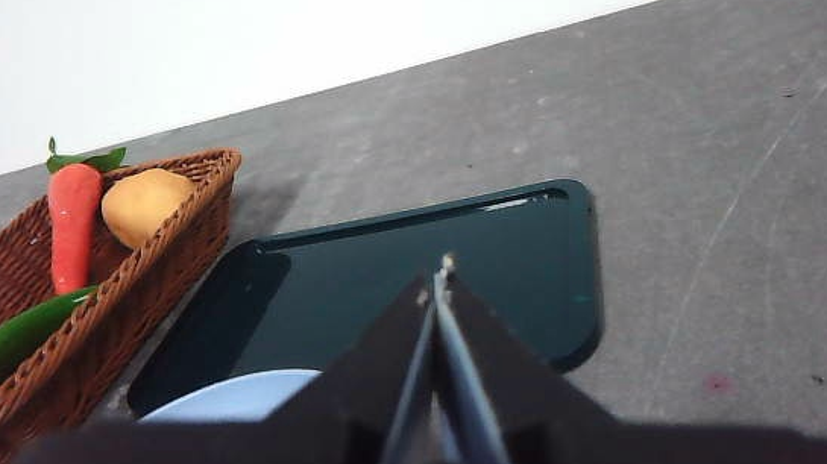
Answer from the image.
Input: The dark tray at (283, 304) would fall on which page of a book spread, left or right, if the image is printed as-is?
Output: left
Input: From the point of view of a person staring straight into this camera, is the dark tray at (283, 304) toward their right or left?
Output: right
